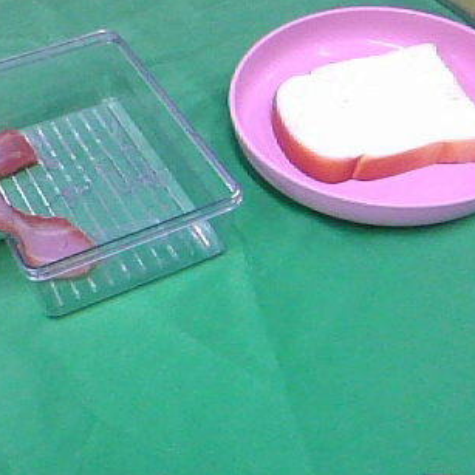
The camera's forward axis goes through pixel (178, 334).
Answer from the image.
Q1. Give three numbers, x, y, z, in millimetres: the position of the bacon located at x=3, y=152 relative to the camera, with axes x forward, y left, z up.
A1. 525, 119, 125

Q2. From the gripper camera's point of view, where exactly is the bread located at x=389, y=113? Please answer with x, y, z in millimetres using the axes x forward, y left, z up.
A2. 508, -140, 146

